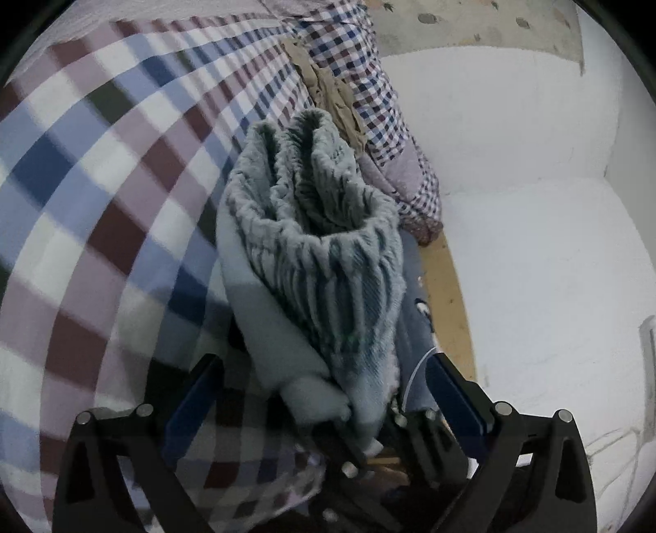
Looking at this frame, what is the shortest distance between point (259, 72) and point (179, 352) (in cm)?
36.5

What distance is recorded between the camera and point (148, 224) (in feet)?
0.307

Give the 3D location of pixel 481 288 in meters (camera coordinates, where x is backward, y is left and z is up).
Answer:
(-1.261, -0.903, -0.019)

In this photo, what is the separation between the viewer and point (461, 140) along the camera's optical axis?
1.197m

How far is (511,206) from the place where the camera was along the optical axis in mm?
1373

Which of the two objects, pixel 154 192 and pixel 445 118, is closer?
pixel 154 192

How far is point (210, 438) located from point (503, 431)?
13.4 cm

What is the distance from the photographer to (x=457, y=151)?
4.189 feet

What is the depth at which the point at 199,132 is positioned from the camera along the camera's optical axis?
0.132 metres

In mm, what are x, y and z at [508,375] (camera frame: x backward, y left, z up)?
(-1011, -969, -474)

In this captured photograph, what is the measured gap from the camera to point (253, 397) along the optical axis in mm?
151

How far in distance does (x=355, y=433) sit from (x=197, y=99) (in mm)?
235

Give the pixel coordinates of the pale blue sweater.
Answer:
(316,246)

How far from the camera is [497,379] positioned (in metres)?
1.030

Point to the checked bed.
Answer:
(103, 205)

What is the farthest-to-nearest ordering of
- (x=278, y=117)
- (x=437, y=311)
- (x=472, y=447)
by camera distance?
(x=437, y=311), (x=278, y=117), (x=472, y=447)

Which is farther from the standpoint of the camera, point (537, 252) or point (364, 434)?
point (537, 252)

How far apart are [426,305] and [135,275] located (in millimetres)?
1164

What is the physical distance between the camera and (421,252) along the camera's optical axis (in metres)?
1.450
